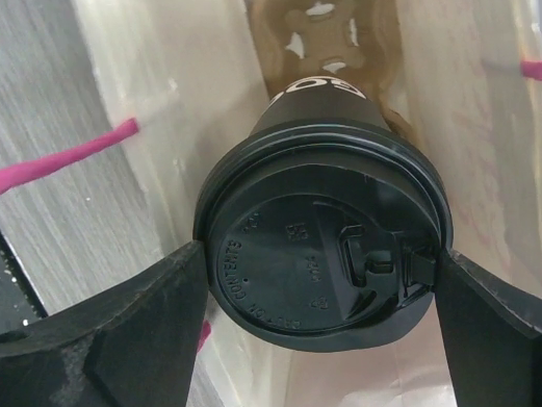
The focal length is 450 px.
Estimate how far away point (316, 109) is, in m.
0.16
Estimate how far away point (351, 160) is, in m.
0.13
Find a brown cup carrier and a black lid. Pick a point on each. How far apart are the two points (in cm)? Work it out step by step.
Brown cup carrier: pixel (304, 1), depth ≈ 32.6 cm
Black lid: pixel (325, 222), depth ≈ 13.5 cm
Offset across the image ≈ 15.1 cm
Depth offset = 32.6 − 13.5 = 19.1 cm
Straight-line distance = √(offset across the image² + depth offset²) = √(15.1² + 19.1²) = 24.3 cm
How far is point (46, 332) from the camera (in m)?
0.08
